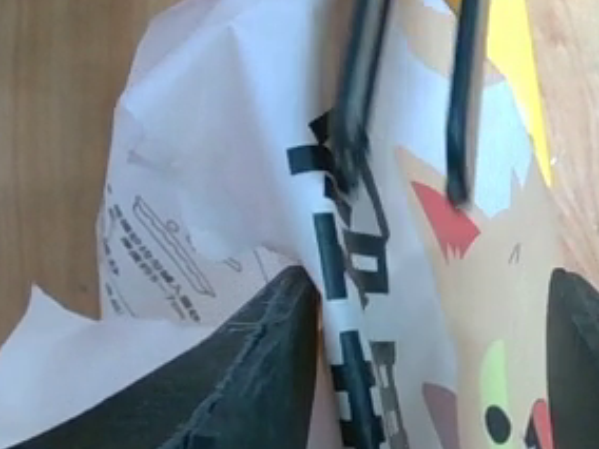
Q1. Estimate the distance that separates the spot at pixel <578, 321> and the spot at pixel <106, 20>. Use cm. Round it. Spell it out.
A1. twenty-two centimetres

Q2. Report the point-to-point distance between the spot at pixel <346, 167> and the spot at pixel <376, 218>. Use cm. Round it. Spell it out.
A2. one centimetre

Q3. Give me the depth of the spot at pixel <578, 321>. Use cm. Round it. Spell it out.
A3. twelve centimetres

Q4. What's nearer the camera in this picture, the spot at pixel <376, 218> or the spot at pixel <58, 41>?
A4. the spot at pixel <376, 218>

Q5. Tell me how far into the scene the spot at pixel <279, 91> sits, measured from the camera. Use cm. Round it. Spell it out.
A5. fourteen centimetres

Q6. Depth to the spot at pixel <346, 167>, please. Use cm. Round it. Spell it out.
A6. fourteen centimetres

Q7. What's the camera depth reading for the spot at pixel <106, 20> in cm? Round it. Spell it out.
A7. thirty centimetres

